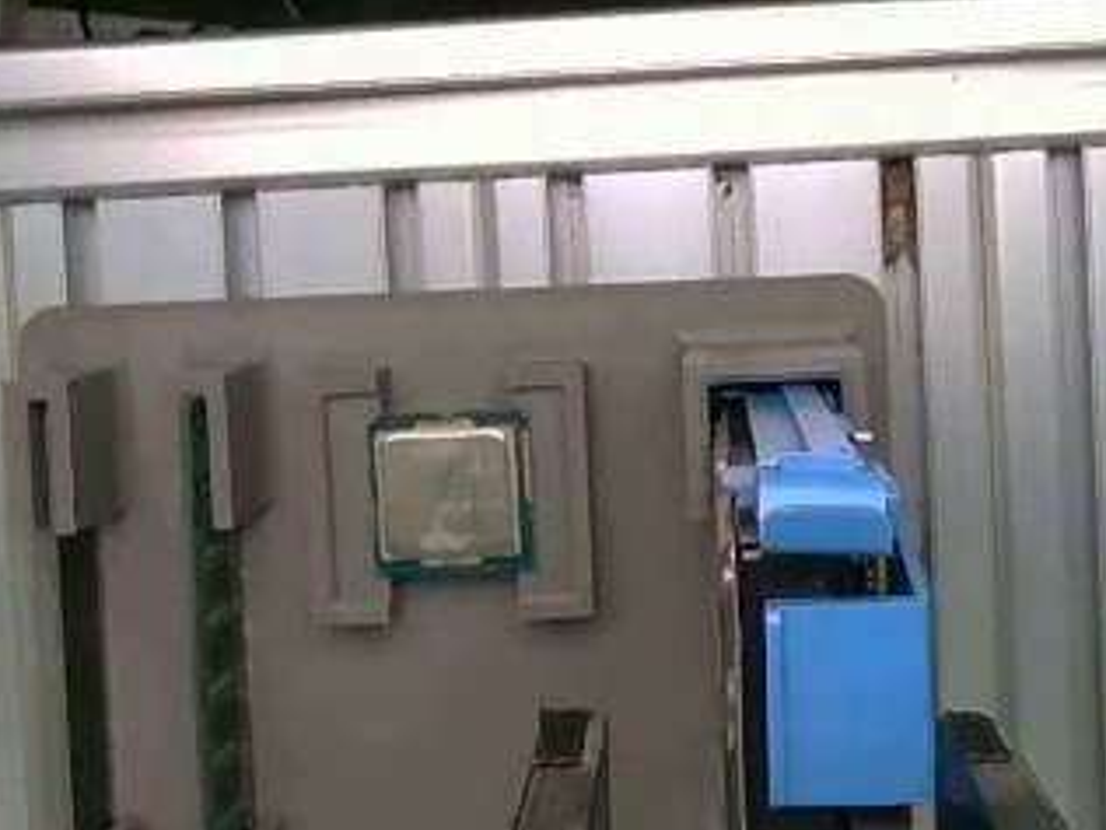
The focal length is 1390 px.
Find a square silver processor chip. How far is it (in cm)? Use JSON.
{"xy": [446, 471], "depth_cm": 31.6}
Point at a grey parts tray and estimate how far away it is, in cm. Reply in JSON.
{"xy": [285, 698], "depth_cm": 33.2}
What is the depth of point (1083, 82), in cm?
33.1
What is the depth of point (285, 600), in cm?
33.1
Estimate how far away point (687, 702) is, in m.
0.330
